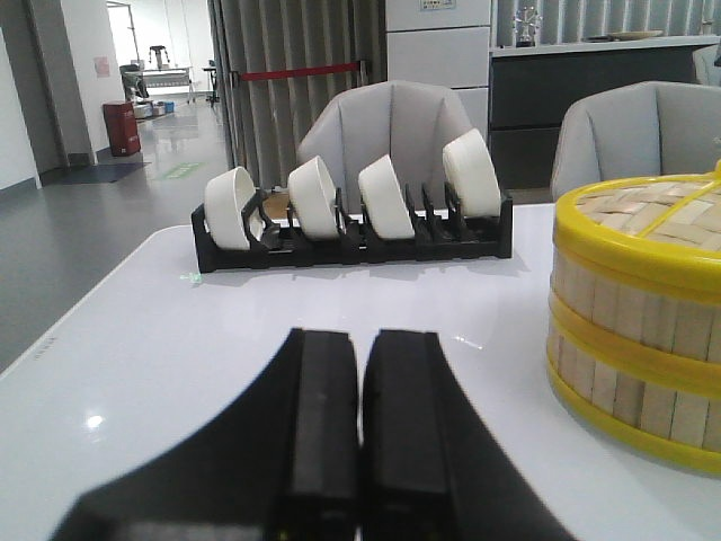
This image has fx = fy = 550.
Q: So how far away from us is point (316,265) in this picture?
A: 28.3 inches.
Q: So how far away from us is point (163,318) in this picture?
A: 23.7 inches.
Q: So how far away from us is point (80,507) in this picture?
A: 2.4 inches.
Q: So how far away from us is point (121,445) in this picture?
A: 16.0 inches.
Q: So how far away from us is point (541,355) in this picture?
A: 19.2 inches.
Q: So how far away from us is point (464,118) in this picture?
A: 57.0 inches.
